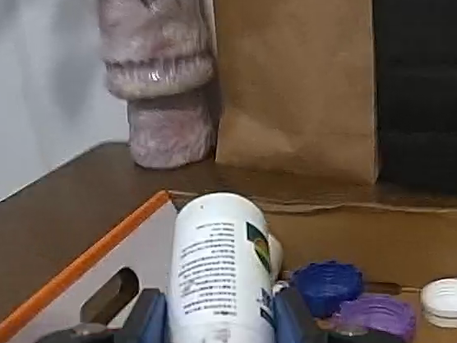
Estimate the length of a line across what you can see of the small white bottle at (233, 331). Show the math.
Actual size ≈ 2.1 cm
Edges: (169, 333), (273, 331)
Size in the image = sqrt((273 - 169)^2 + (333 - 331)^2) = 104 px
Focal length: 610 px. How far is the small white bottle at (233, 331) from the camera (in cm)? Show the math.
Distance from the camera = focal length * actual size / size in the image = 610 * 2.1 / 104 = 12.3 cm
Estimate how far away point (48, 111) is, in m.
0.980
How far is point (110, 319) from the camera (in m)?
0.410
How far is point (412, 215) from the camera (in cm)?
41.9
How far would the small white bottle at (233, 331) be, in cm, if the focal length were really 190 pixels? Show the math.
Distance from the camera = focal length * actual size / size in the image = 190 * 2.1 / 104 = 3.8 cm
